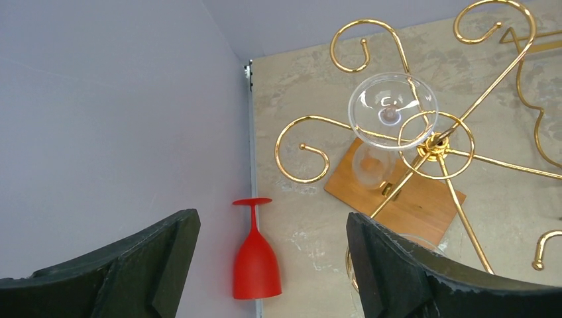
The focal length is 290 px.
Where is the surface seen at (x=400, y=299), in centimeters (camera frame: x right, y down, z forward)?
(3.2, 3.8, 7.9)

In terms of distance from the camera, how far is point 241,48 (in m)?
0.618

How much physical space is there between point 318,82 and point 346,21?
130 mm

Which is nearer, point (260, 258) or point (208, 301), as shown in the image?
point (208, 301)

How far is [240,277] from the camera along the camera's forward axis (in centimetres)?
46.3

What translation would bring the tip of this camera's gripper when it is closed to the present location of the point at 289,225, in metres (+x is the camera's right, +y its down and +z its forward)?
(0.015, 0.096, 0.388)

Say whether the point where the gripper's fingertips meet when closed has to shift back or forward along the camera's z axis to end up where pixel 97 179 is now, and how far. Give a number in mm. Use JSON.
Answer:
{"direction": "forward", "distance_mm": 106}

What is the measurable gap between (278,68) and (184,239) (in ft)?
1.835

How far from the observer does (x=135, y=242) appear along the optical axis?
0.092 meters

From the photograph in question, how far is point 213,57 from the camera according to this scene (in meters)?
0.527

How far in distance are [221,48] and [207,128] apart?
0.637 ft

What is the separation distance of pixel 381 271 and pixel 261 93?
0.567 m

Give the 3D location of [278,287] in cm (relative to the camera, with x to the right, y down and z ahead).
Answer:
(-1.2, 20.7, 47.0)

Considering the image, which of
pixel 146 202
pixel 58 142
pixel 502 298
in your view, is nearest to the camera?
pixel 502 298

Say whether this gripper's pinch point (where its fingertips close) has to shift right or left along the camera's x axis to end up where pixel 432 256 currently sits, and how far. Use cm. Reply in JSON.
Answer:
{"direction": "right", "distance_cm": 5.2}

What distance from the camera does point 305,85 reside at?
604 millimetres

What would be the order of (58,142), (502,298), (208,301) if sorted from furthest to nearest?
(208,301)
(58,142)
(502,298)

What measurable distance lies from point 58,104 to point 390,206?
1.521 ft

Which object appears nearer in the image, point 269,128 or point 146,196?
point 146,196

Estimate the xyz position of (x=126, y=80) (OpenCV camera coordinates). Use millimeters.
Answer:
(-171, -88, 306)

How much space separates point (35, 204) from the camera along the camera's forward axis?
201 millimetres

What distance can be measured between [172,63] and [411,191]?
16.86 inches

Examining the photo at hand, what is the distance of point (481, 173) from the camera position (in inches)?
19.12

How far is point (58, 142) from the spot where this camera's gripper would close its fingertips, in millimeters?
192

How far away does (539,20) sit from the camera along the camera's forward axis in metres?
0.528

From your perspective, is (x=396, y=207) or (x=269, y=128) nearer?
(x=396, y=207)

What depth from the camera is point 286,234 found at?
0.533 m
